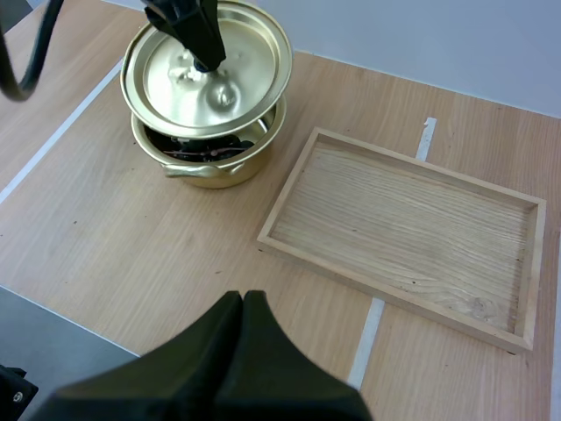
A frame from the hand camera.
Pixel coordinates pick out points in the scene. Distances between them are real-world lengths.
Could you work out the distance between the spot at 151,199 and the spot at 448,213? -> 33.3 centimeters
Which one is farther, camera-wise: the spot at 377,163 or the spot at 315,351? -> the spot at 377,163
The spot at 351,223 is how far from the camera? -> 36.3 centimeters
Need depth of the spot at 472,265 from the camera. -> 33.8 centimeters
